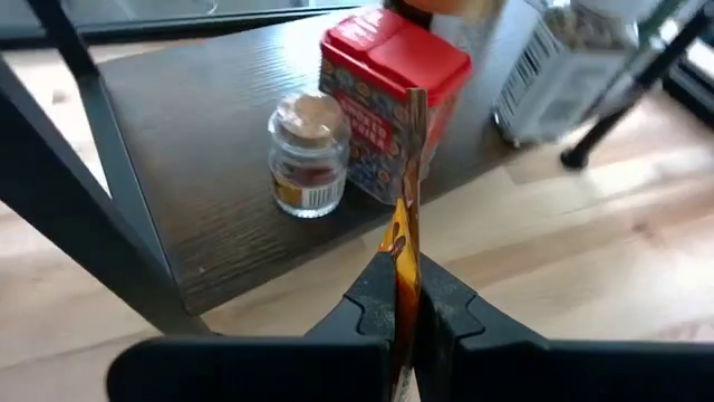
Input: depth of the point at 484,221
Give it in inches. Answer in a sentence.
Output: The camera is separated from the point at 484,221 by 13.8 inches.
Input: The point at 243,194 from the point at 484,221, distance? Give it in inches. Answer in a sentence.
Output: Measured in 3D, the distance from the point at 243,194 to the point at 484,221 is 9.1 inches.
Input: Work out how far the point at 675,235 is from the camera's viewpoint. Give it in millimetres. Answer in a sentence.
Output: Measured from the camera, the point at 675,235 is 368 millimetres away.
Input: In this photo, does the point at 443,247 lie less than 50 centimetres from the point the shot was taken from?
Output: yes
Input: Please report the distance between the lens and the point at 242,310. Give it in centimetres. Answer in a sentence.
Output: The depth of the point at 242,310 is 27.9 centimetres.
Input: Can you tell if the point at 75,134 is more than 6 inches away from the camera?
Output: yes
